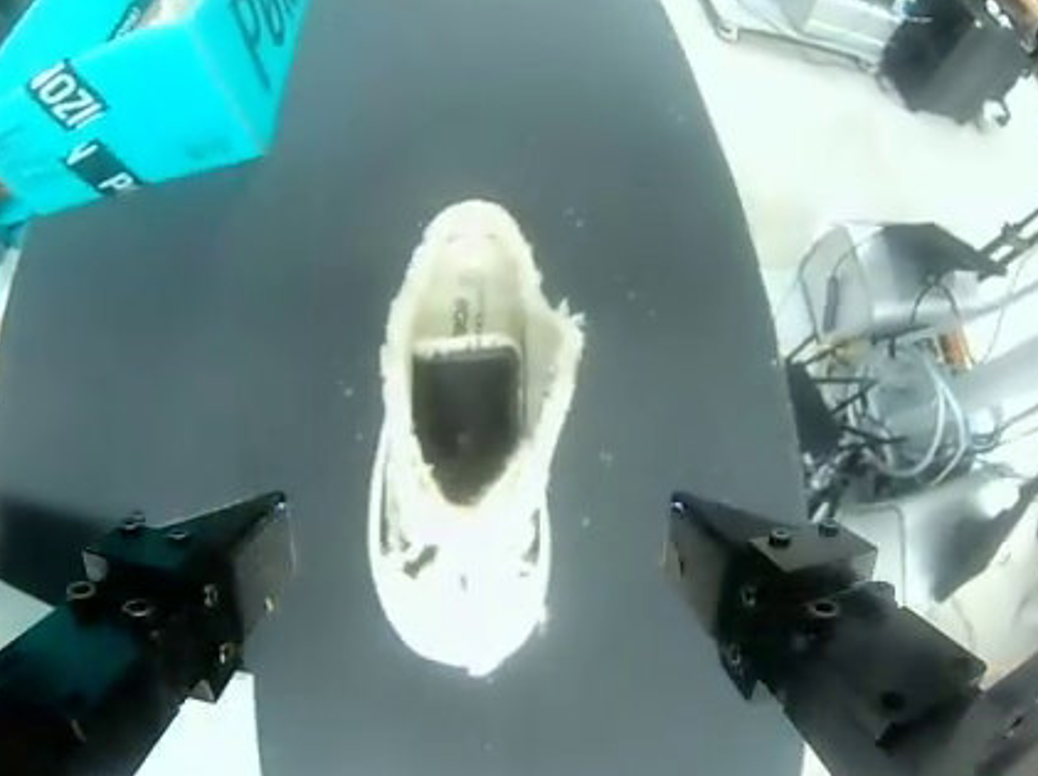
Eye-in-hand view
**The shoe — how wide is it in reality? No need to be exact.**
73 mm

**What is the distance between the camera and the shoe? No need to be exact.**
245 mm

